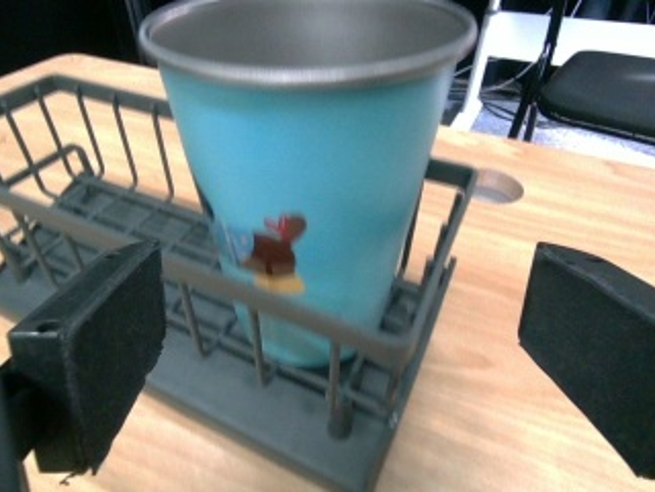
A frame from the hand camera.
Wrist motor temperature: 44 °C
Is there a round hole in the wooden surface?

Yes, there is a round hole in the wooden surface.

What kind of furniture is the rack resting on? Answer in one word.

Table

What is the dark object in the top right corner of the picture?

It is a black chair.

What's the depth to the spot at [310, 443], in inches?

6.9 inches

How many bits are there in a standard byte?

A standard byte has eight bits.

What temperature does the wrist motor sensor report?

The wrist motor sensor reports 44 °C.

